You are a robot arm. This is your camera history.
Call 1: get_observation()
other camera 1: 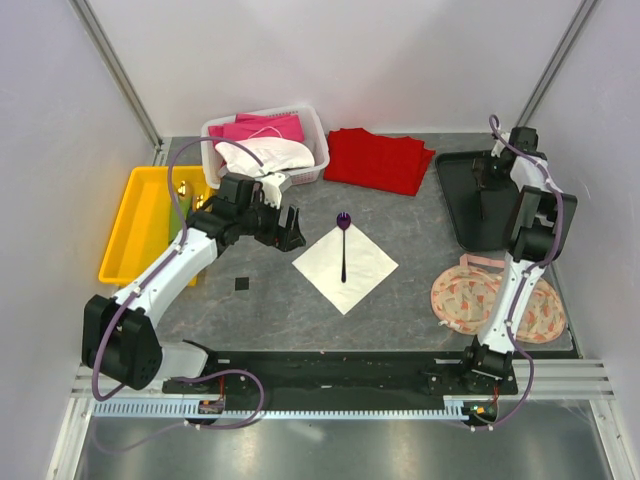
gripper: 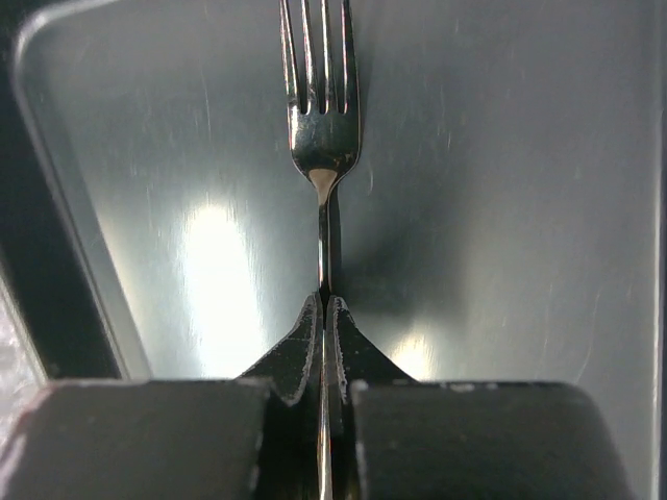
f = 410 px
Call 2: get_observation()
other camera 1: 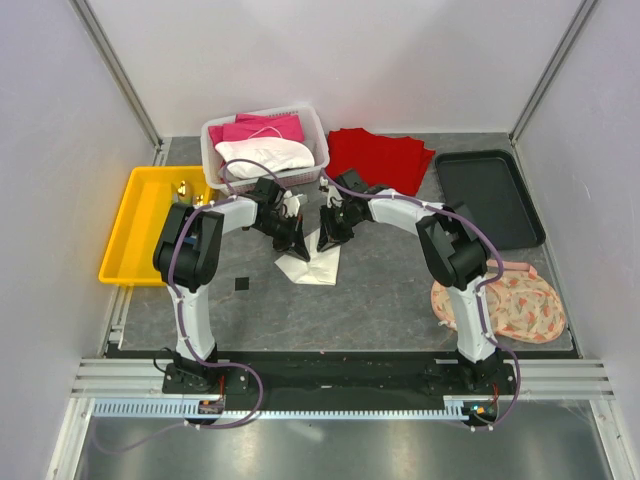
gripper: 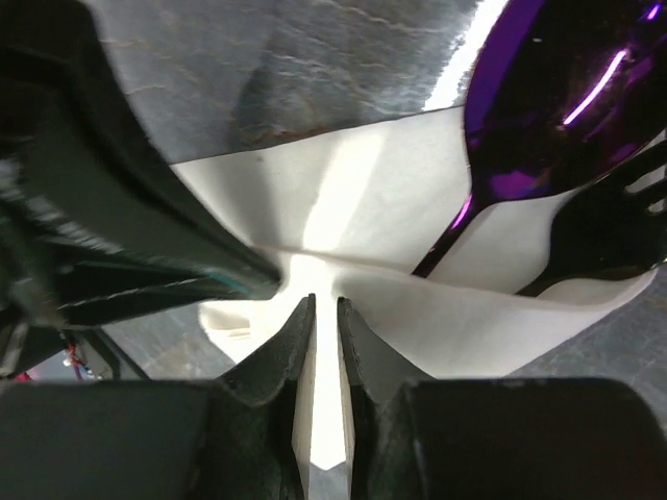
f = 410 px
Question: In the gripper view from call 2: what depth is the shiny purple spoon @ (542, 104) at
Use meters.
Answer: About 0.094m.

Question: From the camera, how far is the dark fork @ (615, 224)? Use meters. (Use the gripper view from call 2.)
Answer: About 0.095m.

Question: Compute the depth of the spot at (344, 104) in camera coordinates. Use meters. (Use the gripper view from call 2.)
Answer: About 0.126m.

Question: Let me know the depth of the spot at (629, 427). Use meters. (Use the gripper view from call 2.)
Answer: About 0.032m.

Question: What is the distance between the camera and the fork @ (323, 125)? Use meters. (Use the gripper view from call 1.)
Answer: About 0.133m.

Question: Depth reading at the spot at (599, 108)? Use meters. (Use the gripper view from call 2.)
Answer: About 0.088m.

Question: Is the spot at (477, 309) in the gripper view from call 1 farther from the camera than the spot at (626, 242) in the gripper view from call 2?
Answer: Yes.

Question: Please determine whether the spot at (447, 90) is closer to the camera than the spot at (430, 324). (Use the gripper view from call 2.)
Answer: Yes.

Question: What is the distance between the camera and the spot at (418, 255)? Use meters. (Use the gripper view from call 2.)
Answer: About 0.133m.

